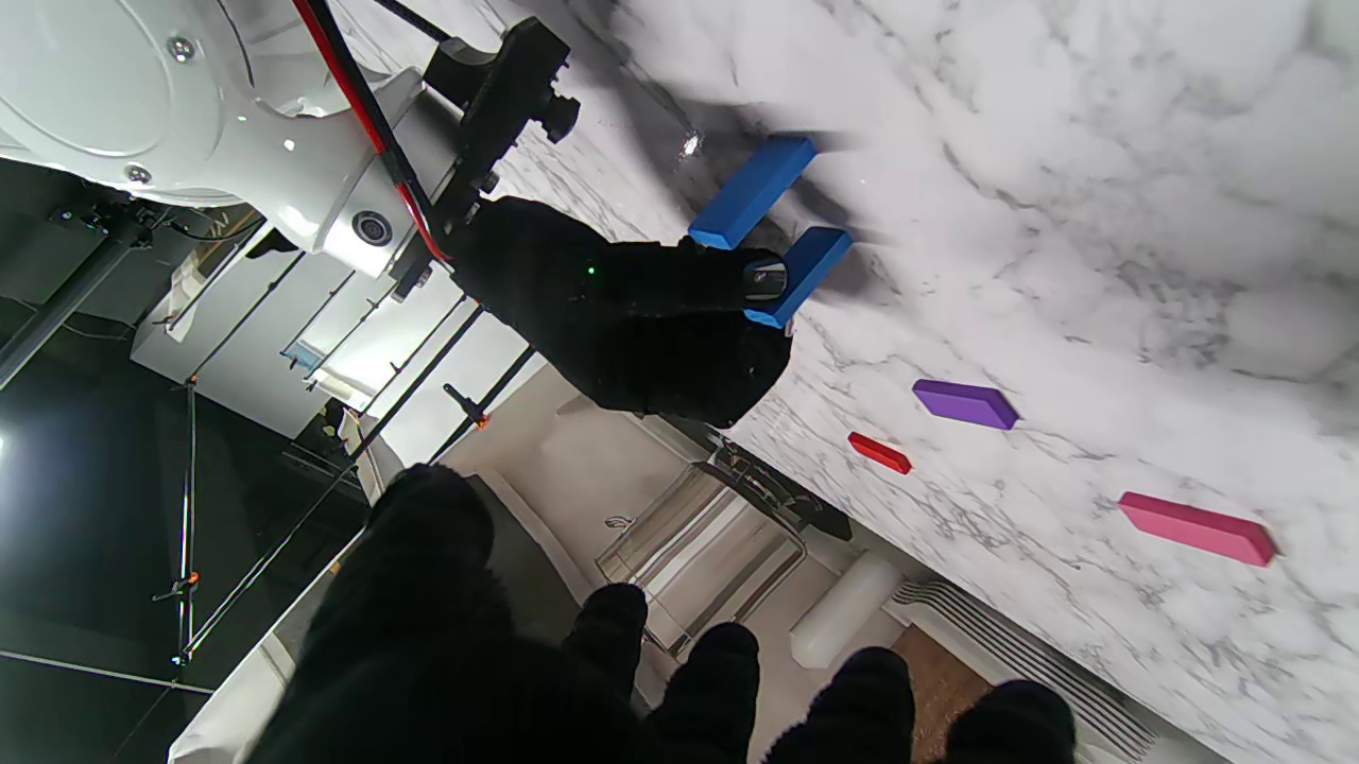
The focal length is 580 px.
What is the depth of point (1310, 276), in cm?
11.4
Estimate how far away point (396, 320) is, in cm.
428.5
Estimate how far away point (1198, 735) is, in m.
0.46
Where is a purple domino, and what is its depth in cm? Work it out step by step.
Position in the image: (960, 401)
Edge pixels: (915, 392), (1017, 413)
Apparent size = sqrt((1017 - 915)**2 + (413 - 392)**2) = 104 px
Real size ~ 4.6 cm
Depth = focal length * real size / apparent size = 580 * 4.6 / 104 = 25.7 cm
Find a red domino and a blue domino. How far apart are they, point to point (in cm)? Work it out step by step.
Red domino: pixel (884, 454), depth ~ 39.3 cm
Blue domino: pixel (776, 162), depth ~ 18.8 cm
Difference in the image plane ~ 15.8 cm
Depth difference = 39.3 - 18.8 = 20.5 cm
Total distance = sqrt(difference in the image plane**2 + depth difference**2) = sqrt(15.8**2 + 20.5**2) = 25.9 cm
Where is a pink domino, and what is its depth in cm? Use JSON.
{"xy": [1219, 534], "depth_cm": 19.8}
